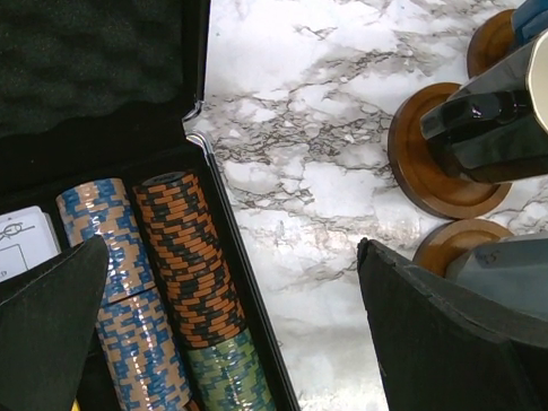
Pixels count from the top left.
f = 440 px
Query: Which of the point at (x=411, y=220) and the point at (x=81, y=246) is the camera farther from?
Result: The point at (x=411, y=220), it's more distant.
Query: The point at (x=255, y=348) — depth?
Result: I'd say 26.8 cm.
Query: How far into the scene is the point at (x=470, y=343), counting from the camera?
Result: It's roughly 7.8 cm from the lens.
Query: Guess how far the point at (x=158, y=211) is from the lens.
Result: Estimated at 25.2 cm.
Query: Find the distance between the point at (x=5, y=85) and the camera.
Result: Roughly 19.9 cm from the viewpoint.
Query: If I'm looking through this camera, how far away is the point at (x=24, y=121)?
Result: I'd estimate 22.7 cm.
